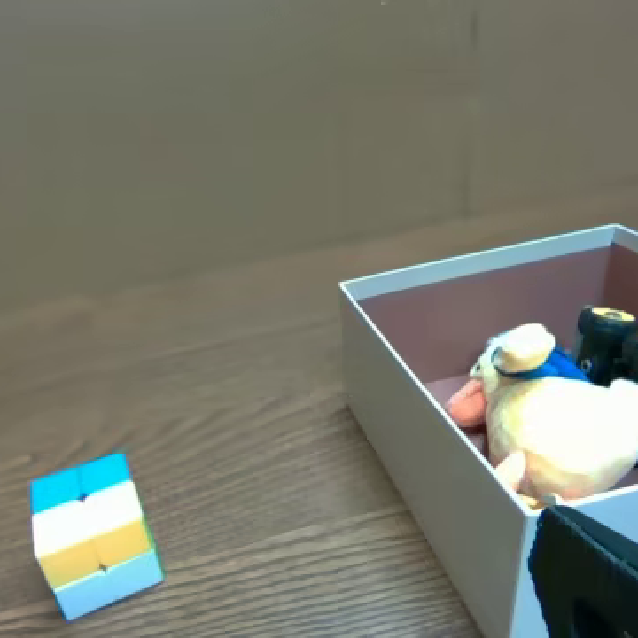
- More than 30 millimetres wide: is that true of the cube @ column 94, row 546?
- yes
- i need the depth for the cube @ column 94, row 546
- Looks like 259 millimetres.
